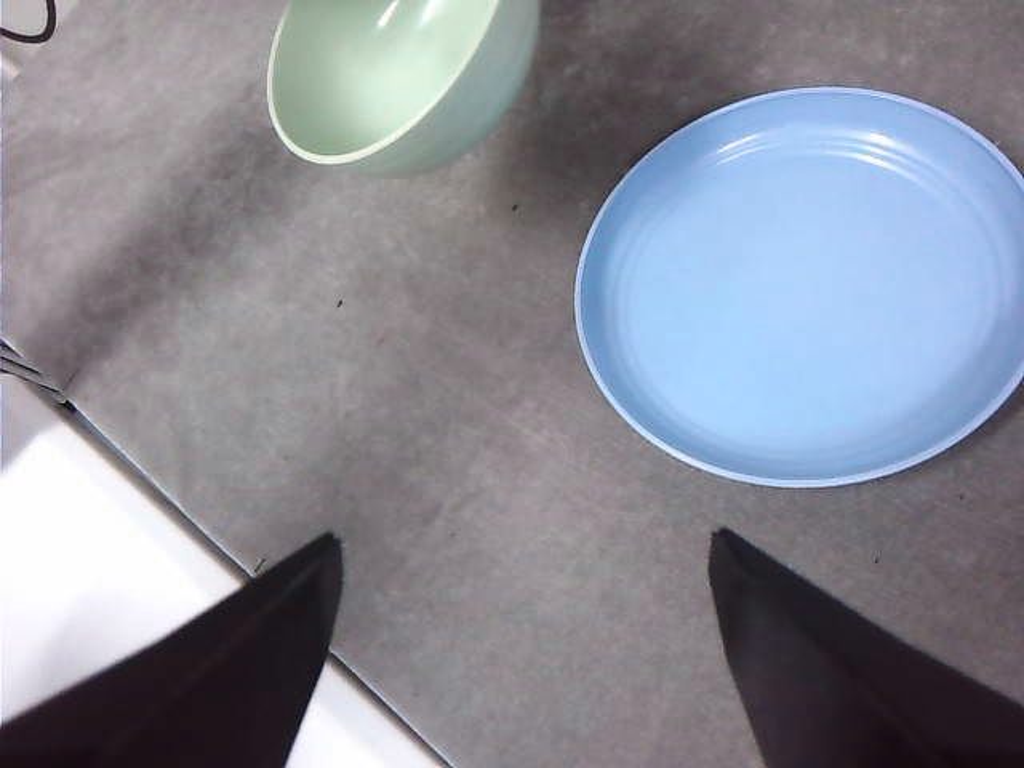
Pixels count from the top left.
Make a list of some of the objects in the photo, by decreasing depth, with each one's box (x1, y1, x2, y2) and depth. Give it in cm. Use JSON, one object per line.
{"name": "light green bowl", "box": [267, 0, 539, 176], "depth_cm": 37.7}
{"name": "blue plate", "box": [576, 88, 1024, 486], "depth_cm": 34.7}

